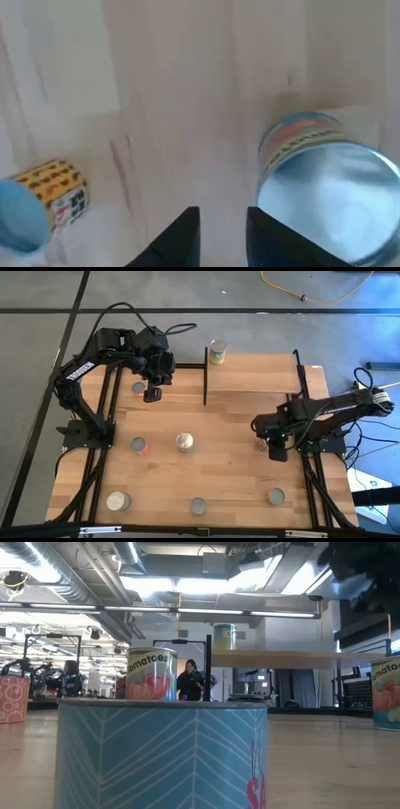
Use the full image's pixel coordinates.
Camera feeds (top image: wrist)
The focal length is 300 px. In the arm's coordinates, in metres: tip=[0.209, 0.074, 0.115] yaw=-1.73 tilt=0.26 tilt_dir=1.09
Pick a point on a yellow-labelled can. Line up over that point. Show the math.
Yellow-labelled can: at (38, 206)
Going straight down, the gripper lands at: (250, 146)
Gap right in the image: about -0.147 m
Gap up in the image: about -0.042 m
Image right, in the arm's axes = (cos(yaw), sin(yaw)) = (cos(-1.73), sin(-1.73)) = (-0.159, -0.987)
Image up, in the arm's axes = (-sin(yaw), cos(yaw)) = (0.987, -0.159)
Move = gap right * image right + gap up * image up = -0.147 * (-0.159, -0.987) + (-0.042) * (0.987, -0.159) = (-0.018, 0.152) m
New position = tip + move = (0.209, 0.074) + (-0.018, 0.152) = (0.191, 0.226) m
Length of the move = sqrt((-0.018)^2 + 0.152^2) = 0.153 m
Lined up to begin with (within 0.02 m)? 0.153 >= 0.02, so no
